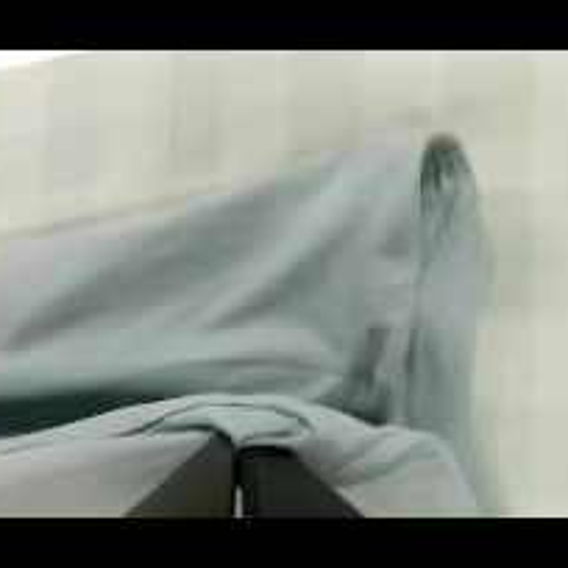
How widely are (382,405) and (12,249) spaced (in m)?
0.24

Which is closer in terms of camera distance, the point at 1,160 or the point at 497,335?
the point at 497,335

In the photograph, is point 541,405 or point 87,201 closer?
point 541,405

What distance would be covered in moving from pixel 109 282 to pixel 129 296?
0.047ft

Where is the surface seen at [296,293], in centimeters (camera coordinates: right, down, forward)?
(0.6, 0.5, 31.1)

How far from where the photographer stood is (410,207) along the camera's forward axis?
30.2cm

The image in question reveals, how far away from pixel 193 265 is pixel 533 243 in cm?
16.1

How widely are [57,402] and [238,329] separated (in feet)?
0.35

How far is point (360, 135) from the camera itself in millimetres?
329

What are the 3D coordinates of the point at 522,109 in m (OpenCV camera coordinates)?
(0.108, -0.079, 0.307)

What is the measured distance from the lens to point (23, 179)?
15.43 inches

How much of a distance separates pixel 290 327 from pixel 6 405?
6.38 inches

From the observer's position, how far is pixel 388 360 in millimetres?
290

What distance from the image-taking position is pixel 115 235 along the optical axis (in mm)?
346

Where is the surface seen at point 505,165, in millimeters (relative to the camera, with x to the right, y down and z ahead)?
(101, -54, 305)

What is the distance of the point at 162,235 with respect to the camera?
33.5 centimetres

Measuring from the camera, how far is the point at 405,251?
29.9cm

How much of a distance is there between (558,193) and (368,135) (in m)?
0.09

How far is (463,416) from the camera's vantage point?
0.939 feet

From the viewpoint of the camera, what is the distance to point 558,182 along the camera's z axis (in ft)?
0.97
